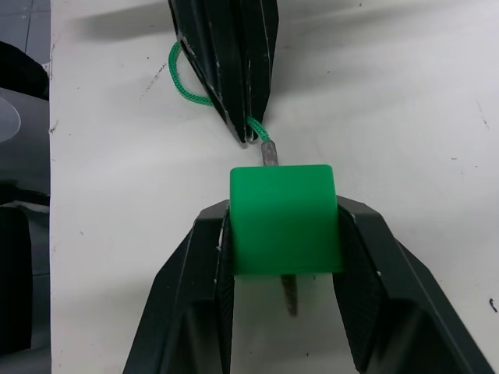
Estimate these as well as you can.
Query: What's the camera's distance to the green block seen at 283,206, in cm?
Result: 8
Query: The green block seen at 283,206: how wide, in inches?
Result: 1
